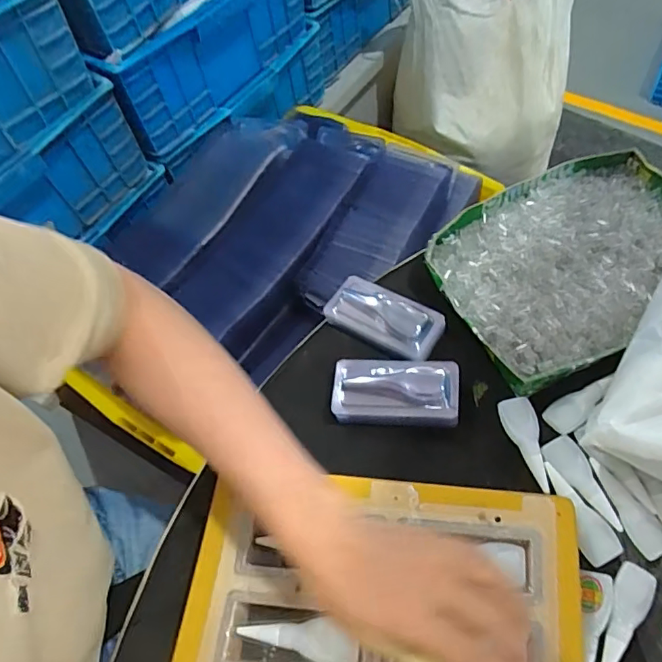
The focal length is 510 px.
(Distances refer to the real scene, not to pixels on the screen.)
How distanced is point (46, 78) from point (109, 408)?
14.42 inches

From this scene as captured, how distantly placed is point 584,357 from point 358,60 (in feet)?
3.001

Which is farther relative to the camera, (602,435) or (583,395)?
(583,395)

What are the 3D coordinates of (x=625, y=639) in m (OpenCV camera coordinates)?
(0.214, 0.224, 0.325)

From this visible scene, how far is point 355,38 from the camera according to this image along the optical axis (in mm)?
1126

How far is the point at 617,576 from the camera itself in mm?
348

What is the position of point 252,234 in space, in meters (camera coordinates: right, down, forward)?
(-0.098, -0.121, 0.714)

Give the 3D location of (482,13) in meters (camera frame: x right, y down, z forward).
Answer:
(0.334, -0.672, 1.160)

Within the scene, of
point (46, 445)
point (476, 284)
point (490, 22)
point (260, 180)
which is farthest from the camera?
point (490, 22)

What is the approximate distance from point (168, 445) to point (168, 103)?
0.464 m

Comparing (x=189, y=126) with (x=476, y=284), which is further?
(x=189, y=126)

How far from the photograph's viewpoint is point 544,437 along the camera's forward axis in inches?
16.55

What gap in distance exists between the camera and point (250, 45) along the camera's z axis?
866 mm

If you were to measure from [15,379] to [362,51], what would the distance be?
109.6 centimetres

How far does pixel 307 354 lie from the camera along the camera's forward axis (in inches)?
20.18

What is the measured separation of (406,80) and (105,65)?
0.649m

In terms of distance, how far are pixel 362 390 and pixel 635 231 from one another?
0.328m

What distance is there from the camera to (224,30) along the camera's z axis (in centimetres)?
80.7

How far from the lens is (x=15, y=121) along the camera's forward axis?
624mm

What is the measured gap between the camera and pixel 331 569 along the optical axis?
11.56 inches

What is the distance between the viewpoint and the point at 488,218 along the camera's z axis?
21.24 inches

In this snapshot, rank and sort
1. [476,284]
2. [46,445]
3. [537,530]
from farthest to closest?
[476,284] → [537,530] → [46,445]

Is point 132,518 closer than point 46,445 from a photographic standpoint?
No
